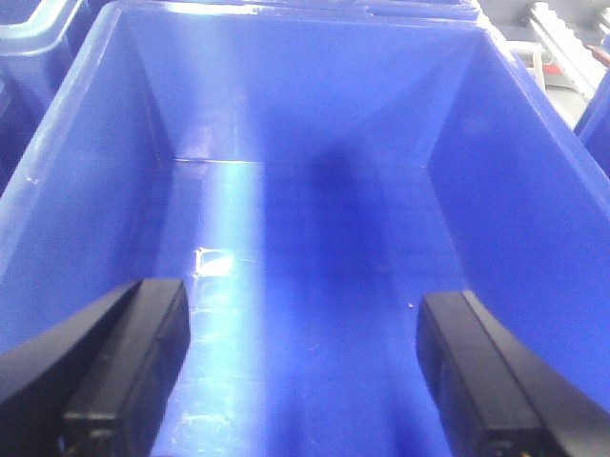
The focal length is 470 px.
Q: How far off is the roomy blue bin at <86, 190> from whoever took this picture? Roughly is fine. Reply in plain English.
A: Estimated at 0.31 m.
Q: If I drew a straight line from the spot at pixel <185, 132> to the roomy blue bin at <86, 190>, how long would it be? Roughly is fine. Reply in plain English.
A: It's about 0.19 m.
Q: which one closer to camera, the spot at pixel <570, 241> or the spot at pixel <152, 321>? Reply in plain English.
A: The spot at pixel <152, 321> is the nearer one.
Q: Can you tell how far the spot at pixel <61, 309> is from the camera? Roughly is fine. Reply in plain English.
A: Estimated at 0.27 m.
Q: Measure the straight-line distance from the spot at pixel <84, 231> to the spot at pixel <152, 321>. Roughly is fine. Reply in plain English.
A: approx 0.23 m
